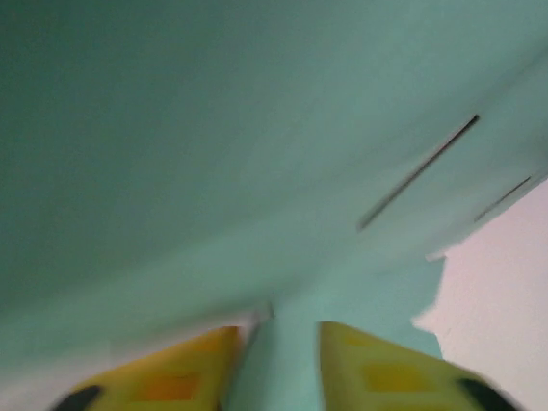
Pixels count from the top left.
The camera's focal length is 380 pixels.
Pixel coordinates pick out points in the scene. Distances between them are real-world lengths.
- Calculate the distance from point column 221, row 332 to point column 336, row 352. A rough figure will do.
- 3 centimeters
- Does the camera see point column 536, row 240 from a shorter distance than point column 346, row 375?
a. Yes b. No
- b
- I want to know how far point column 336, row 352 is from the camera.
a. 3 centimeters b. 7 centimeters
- b
